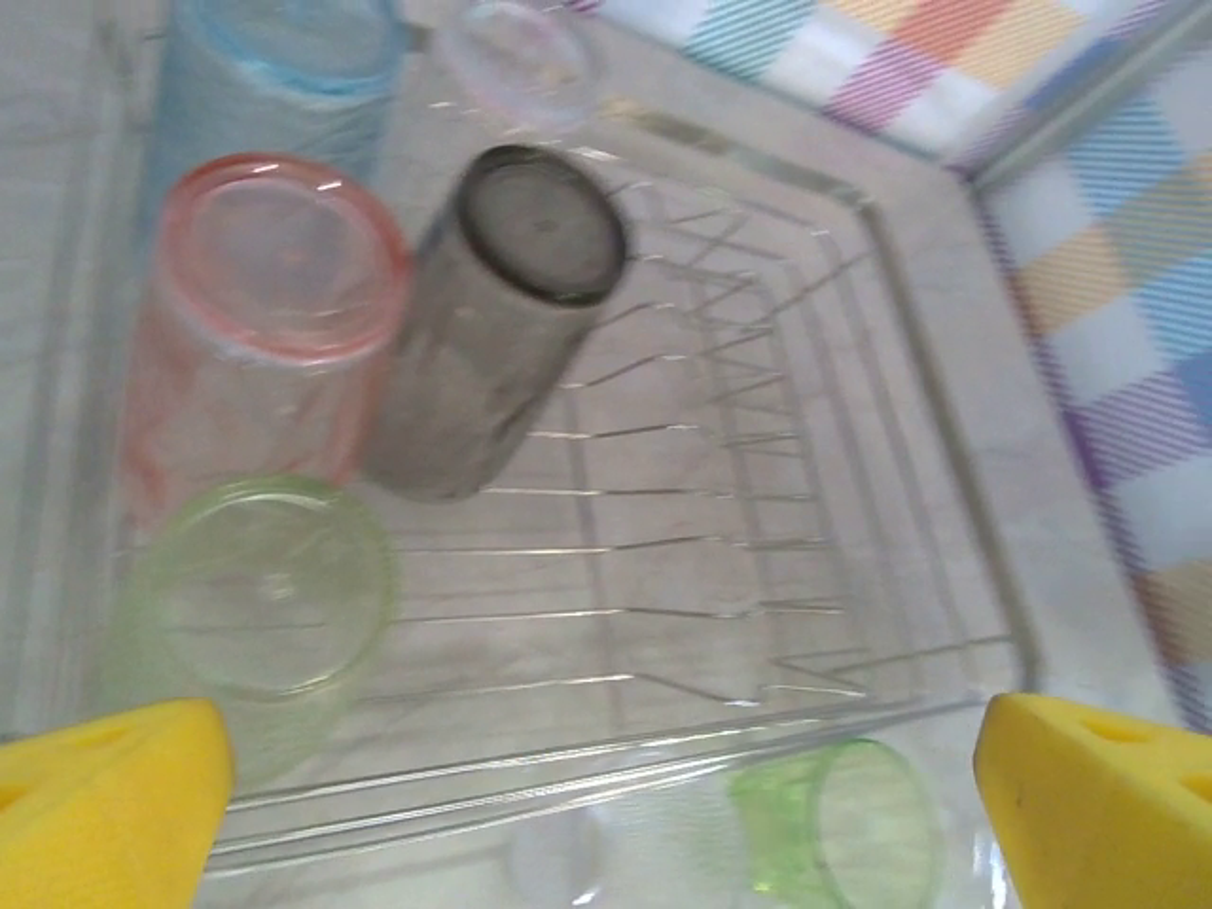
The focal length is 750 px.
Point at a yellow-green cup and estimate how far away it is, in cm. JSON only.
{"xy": [266, 597], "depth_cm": 17.5}
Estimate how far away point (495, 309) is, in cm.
22.5
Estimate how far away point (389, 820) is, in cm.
29.2
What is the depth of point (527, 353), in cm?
24.0
